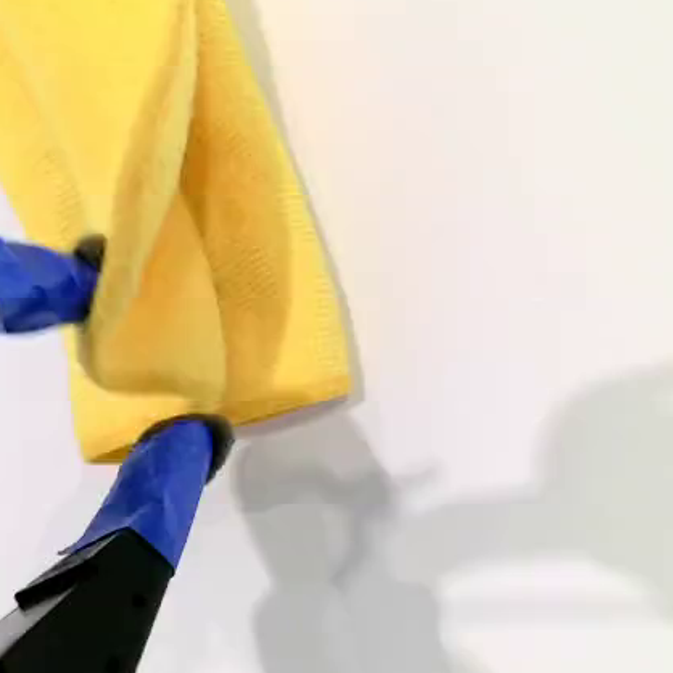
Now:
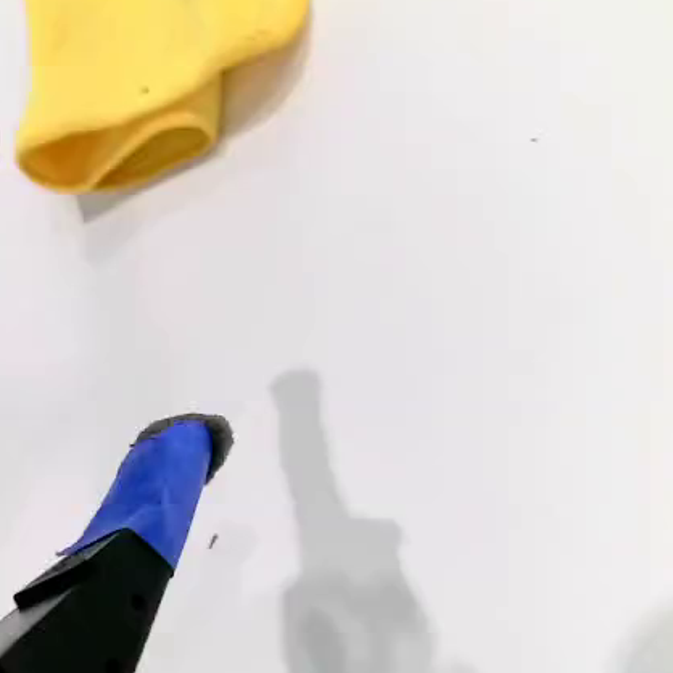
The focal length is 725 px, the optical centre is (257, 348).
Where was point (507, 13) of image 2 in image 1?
out of view
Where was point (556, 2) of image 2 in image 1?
out of view
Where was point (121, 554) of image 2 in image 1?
on the gripper
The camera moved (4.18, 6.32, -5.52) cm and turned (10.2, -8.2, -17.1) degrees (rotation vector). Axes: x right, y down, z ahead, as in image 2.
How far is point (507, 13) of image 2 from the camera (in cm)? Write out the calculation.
Same point in image 1: out of view, so can't triangulate
Depth ≈ 22.4 cm
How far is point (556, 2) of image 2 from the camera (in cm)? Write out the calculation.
Same point in image 1: out of view, so can't triangulate
Depth ≈ 21.5 cm
